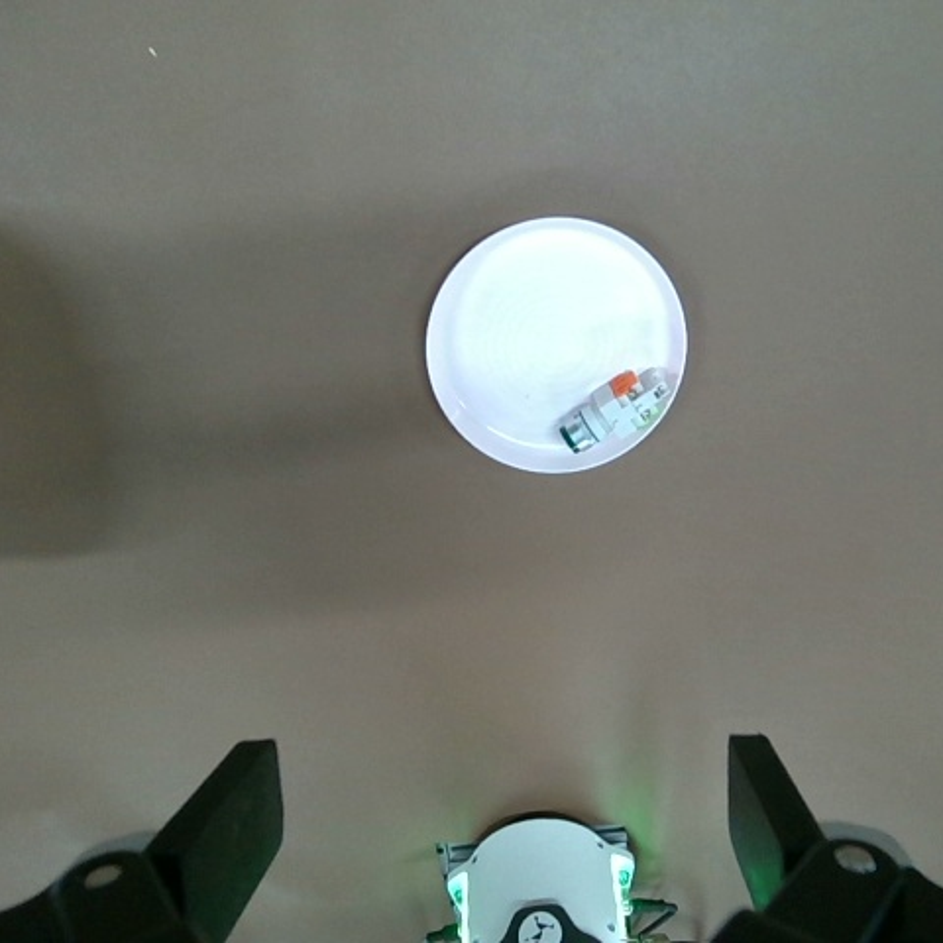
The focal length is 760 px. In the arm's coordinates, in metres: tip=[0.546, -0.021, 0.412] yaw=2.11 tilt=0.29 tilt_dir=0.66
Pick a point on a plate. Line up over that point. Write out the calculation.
Plate: at (556, 305)
Spot straight below the gripper: (509, 330)
Offset right in the picture ≈ 0.034 m
Offset up in the picture ≈ 0.017 m
Picture right, in the arm's axes = (cos(yaw), sin(yaw)) = (cos(2.11), sin(2.11)) = (-0.513, 0.858)
Picture up, in the arm's axes = (-sin(yaw), cos(yaw)) = (-0.858, -0.513)
Move = offset right × picture right + offset up × picture up = 0.034 × (-0.513, 0.858) + 0.017 × (-0.858, -0.513) = (-0.032, 0.020) m
Goal = tip + move = (0.546, -0.021) + (-0.032, 0.020) = (0.514, -0.001) m
Distance to move = √((-0.032)² + 0.020²) = 0.038 m
Lined up to begin with (within 0.02 m)? 0.038 ≥ 0.02, so no
